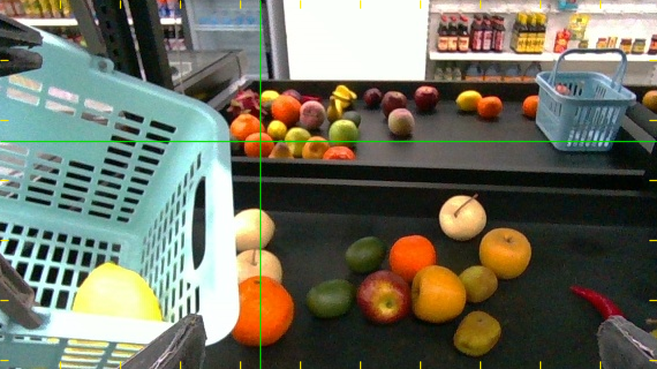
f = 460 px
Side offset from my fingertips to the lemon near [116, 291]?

23.1cm left

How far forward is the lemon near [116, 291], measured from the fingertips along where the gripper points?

25.5cm

